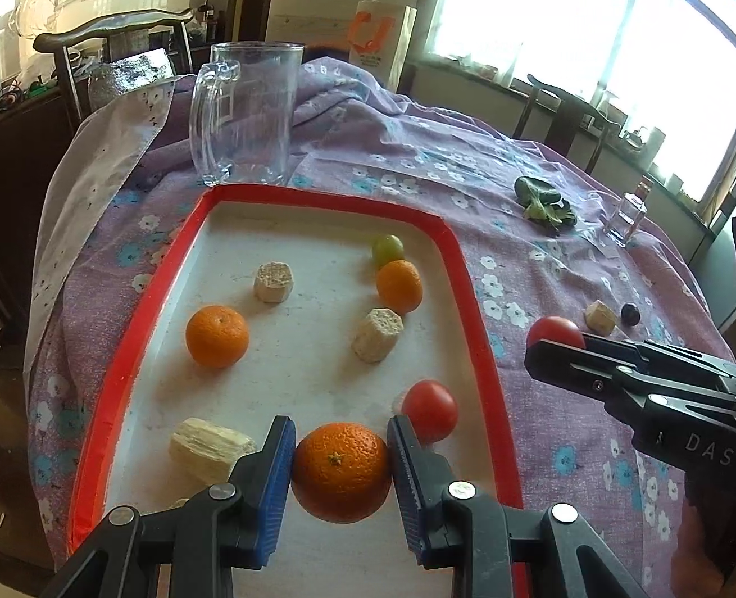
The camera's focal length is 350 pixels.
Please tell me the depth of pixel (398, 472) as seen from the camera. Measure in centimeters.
The depth is 9.1 cm.
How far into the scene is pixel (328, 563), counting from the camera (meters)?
I'd say 0.124 m.
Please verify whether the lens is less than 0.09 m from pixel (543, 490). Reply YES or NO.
NO
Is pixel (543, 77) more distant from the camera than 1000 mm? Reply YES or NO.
YES
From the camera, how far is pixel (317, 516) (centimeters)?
Approximately 9.6 cm.
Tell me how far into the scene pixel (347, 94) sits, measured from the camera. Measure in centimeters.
44.6 cm or so.
